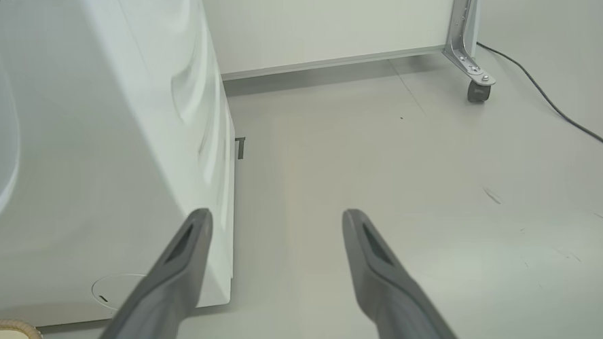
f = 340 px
Prompt: Is the washing machine seen at <101, 115> nearer to the point the photo was taken from than the caster wheel seen at <478, 90>?
[A] Yes
[B] No
Response: A

Prompt: checking depth order, the point at <320, 45> or the point at <360, 151> nearer the camera?
[A] the point at <360, 151>
[B] the point at <320, 45>
Response: A

Prompt: Find the depth of the point at <63, 12>.
[A] 64.0in
[B] 7.6in
[C] 15.5in
[D] 31.5in
Response: B

Prompt: Find which of the point at <444, 244> and the point at <364, 145> lies farther from the camera.
[A] the point at <444, 244>
[B] the point at <364, 145>
Response: B

Prompt: Relative to the camera, is the point at <287, 253> nearer than the point at <265, 159>?
[A] Yes
[B] No
Response: A

Prompt: Distance from the caster wheel seen at <478, 90> to the point at <63, 12>?
[A] 32.1in
[B] 18.6in
Response: A

